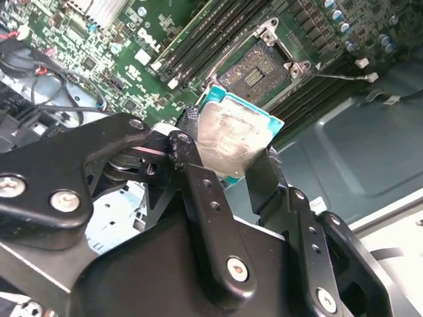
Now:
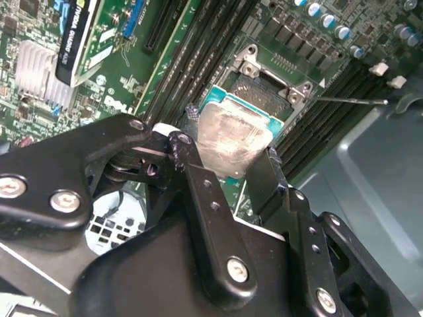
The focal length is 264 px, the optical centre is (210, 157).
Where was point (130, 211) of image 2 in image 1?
hidden
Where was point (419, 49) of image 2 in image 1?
[391, 58]
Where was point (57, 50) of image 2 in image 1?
out of view
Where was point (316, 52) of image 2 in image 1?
[321, 38]
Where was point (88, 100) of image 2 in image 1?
[124, 27]
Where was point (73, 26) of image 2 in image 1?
out of view
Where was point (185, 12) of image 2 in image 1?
out of view
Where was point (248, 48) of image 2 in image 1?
[271, 20]
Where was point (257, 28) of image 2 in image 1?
[283, 6]
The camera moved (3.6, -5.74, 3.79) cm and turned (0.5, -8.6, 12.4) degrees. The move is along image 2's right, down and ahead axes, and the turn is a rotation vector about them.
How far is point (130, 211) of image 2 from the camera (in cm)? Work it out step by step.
In image 1: hidden, so can't triangulate
Depth: about 32.0 cm
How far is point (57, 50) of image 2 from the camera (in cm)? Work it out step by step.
In image 1: out of view, so can't triangulate
Depth: about 20.3 cm
